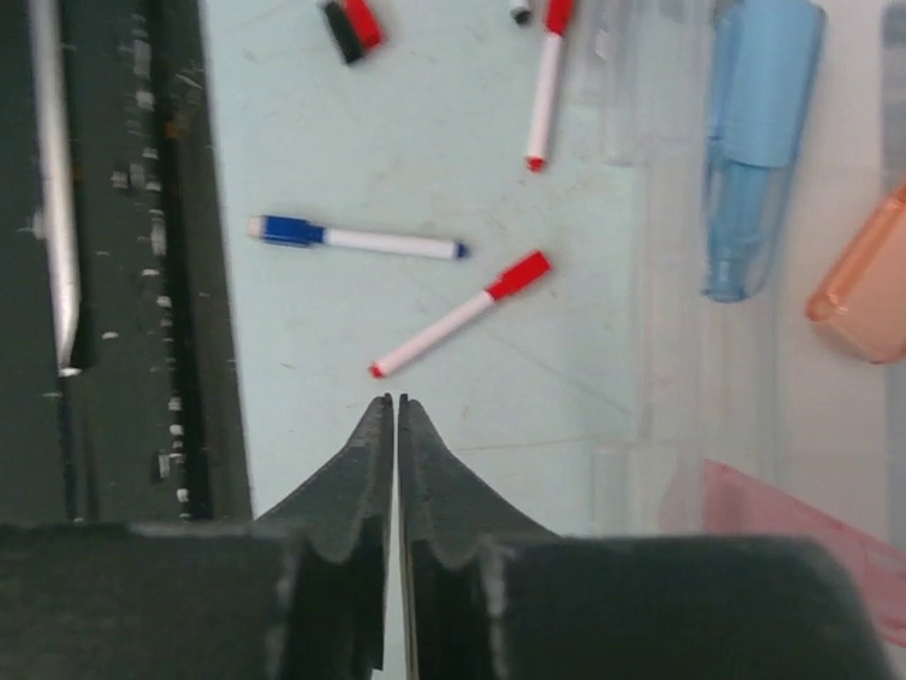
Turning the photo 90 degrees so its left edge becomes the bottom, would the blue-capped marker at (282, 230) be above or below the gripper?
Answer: Below.
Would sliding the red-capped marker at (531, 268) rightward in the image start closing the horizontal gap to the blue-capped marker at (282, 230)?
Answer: No.
